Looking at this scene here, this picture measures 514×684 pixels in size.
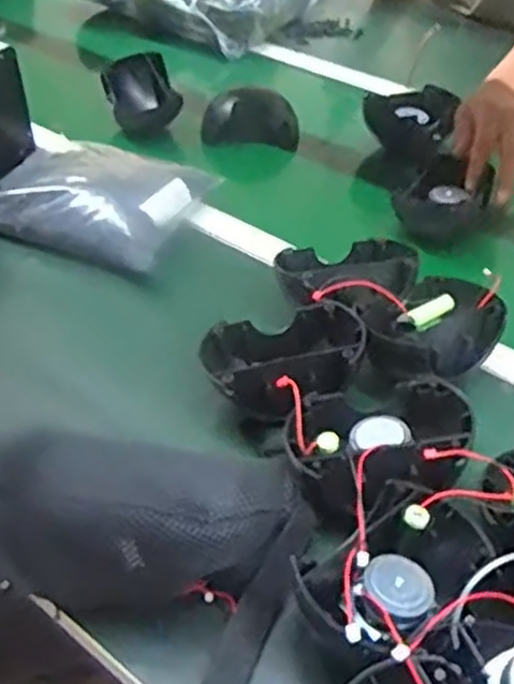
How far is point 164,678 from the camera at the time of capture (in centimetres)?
49.7

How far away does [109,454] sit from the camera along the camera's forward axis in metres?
0.52

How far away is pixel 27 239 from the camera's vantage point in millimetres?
810

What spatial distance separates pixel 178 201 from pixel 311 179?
235 mm

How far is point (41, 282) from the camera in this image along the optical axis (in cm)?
79.1

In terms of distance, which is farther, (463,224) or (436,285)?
(463,224)

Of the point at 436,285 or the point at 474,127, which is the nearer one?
the point at 436,285

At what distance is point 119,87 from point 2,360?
1.637 feet

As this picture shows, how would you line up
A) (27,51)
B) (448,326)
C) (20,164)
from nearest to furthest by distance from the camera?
(448,326) < (20,164) < (27,51)

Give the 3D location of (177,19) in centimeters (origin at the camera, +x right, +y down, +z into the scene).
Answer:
(-13.8, -56.0, 129.2)

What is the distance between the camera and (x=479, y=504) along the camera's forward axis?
1.705 feet

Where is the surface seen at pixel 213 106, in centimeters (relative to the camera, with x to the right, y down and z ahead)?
(-6.0, -32.1, 102.0)

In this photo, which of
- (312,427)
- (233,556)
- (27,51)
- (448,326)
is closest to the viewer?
(233,556)

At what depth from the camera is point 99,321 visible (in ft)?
2.56

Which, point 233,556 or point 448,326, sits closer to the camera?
point 233,556

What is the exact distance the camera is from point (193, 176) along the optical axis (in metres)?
0.91

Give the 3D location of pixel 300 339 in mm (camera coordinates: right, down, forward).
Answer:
(38, -4, 662)

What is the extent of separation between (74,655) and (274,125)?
26.51 inches

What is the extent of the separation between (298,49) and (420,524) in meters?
0.98

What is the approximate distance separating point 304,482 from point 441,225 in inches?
16.34

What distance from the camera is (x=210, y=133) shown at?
1027 mm

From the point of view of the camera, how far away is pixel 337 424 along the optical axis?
1.947 feet

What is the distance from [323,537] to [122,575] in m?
0.14
